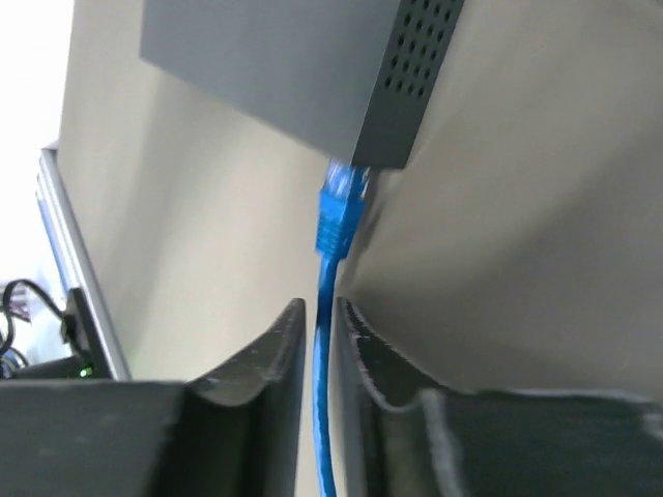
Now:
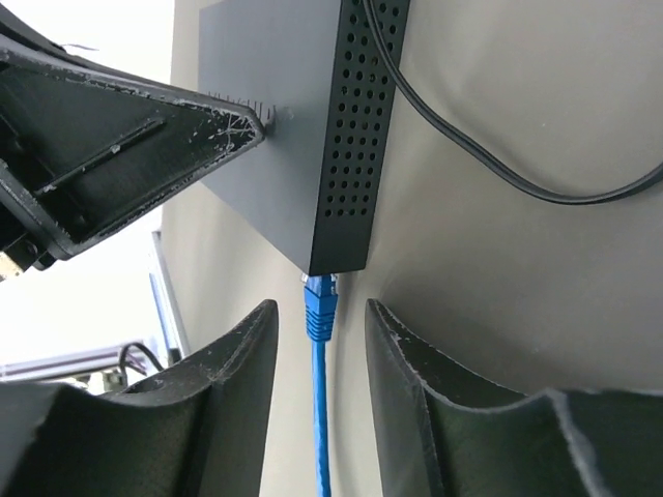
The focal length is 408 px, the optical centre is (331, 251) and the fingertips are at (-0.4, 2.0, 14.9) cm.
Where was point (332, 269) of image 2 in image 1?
[375, 161]
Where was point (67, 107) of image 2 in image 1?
out of view
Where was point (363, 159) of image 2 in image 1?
[437, 17]
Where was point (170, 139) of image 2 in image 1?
out of view
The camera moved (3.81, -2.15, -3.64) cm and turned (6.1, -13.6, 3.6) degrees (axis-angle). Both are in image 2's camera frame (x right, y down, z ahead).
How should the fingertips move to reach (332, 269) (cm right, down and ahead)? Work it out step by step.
Same point in image 1: (375, 161)
Lens distortion: small
Without the rotation = (375, 161) rotated by (-6.1, 13.6, -3.6) degrees = (471, 196)
Shift in x = 471 − 332 = 139 px
Pixels from centre = 471 − 331 = 140 px
Depth = (focal length × move right − pixels from centre × move ahead) / shift = (408 × 3.81 − 140 × (-3.64)) / 139 = (1554.48 − (-509.6)) / 139 = 2064.08 / 139 = 14.8 cm
Right of the camera = (x − centre x) × depth / focal length = (332 − 331) × 14.8 / 408 = 0.0 cm
Down from the camera = (y − centre y) × depth / focal length = (269 − 251) × 14.8 / 408 = 0.7 cm
Offset = (right, down, depth) − fingertips = (0.0, 0.7, 14.8) − (-0.4, 2.0, 14.9) = (0.4, -1.3, -0.1) cm
Would closing now pinch that exact spot? maybe
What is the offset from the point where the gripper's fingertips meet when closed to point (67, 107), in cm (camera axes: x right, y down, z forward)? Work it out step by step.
Same point in image 1: out of view, so can't triangulate
Depth by eye ≈ 13.7 cm
Right of the camera = (x − centre x) × depth / focal length = (67 − 331) × 13.7 / 408 = -8.9 cm
Down from the camera = (y − centre y) × depth / focal length = (107 − 251) × 13.7 / 408 = -4.8 cm
Offset = (right, down, depth) − fingertips = (-8.9, -4.8, 13.7) − (-0.4, 2.0, 14.9) = (-8.5, -6.8, -1.2) cm
Would closing now pinch that exact spot? no
